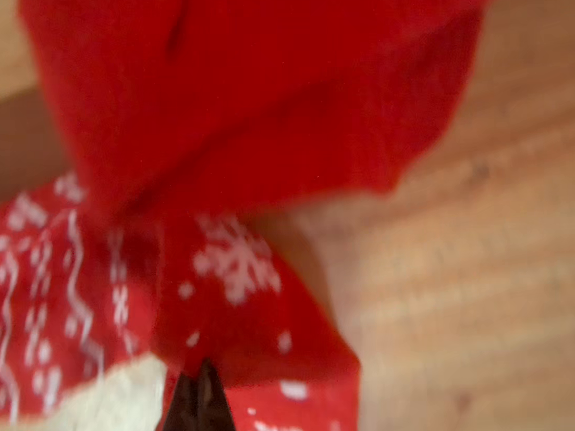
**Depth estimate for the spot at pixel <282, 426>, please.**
The camera is 12 cm from the spot at pixel <282, 426>.

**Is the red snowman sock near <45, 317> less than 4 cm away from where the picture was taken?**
No.

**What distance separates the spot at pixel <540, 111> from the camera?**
Roughly 12 cm from the viewpoint.

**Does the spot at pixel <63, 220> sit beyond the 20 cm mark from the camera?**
No.

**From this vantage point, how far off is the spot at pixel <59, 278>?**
It's 10 cm away.

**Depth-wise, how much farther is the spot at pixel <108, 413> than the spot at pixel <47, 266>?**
Roughly 2 cm farther from the camera.

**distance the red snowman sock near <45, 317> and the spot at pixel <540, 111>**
~16 cm

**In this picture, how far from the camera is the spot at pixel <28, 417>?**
Roughly 11 cm from the viewpoint.

